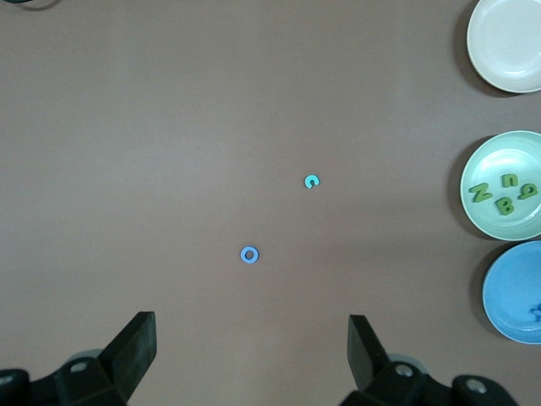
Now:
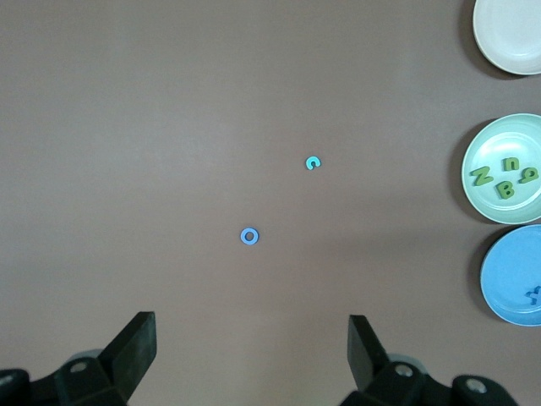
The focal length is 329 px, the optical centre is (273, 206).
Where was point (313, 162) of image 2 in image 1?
[311, 181]
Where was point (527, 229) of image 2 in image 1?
[528, 246]
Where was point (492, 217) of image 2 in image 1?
[492, 234]
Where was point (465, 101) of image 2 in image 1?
[462, 118]
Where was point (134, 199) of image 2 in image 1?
[135, 218]
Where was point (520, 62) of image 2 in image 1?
[515, 80]
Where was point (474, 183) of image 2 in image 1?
[473, 200]
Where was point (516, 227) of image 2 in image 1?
[516, 243]
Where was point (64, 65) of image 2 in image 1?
[67, 89]
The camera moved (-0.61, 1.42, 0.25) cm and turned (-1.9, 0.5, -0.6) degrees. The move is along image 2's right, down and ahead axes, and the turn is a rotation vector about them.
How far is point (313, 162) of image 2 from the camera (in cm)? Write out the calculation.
Same point in image 1: (311, 181)
Lens distortion: small
Without the rotation = (311, 181) rotated by (1.9, -0.5, 0.6) degrees = (309, 170)
Parallax in y = 170 - 162 = 8 px, too small to triangulate
Estimated depth ~ 61.1 cm
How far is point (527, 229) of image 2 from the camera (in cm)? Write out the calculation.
Same point in image 1: (528, 246)
Lens distortion: small
Without the rotation = (528, 246) rotated by (1.9, -0.5, 0.6) degrees = (522, 237)
Parallax in y = 237 - 229 = 8 px, too small to triangulate
Estimated depth ~ 60.1 cm
